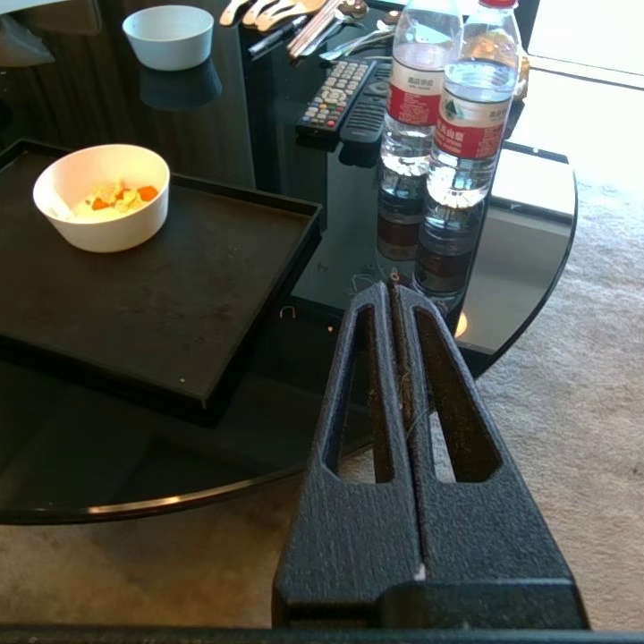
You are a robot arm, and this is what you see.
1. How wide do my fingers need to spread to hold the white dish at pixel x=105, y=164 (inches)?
roughly 4.7 inches
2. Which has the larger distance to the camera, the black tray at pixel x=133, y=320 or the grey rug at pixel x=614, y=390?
The grey rug is further away.
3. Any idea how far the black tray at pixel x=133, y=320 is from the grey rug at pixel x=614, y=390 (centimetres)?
My estimate is 83.1 centimetres.
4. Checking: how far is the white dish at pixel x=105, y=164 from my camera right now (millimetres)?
569 millimetres, roughly.
